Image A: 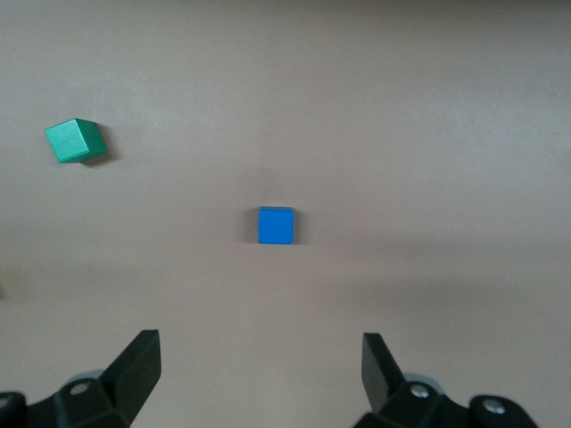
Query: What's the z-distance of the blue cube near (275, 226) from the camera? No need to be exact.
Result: 496 millimetres
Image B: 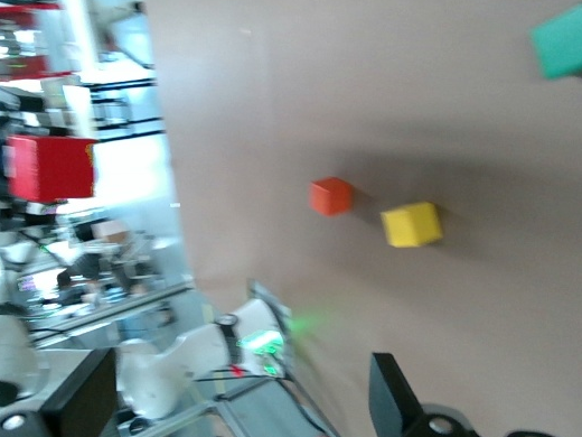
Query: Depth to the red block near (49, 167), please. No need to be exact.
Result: 355 millimetres
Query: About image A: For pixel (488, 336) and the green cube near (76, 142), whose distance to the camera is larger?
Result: pixel (488, 336)
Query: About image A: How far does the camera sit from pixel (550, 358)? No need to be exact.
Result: 586 millimetres
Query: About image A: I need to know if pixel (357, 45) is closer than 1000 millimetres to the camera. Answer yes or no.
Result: yes
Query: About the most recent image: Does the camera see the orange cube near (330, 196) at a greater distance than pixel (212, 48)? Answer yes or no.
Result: no
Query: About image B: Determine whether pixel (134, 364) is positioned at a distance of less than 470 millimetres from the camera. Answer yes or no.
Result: no
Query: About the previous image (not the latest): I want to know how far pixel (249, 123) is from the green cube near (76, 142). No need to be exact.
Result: 243 millimetres
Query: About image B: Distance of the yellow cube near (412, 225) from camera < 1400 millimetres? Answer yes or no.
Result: yes
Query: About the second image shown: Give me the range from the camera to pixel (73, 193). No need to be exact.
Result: 370 millimetres
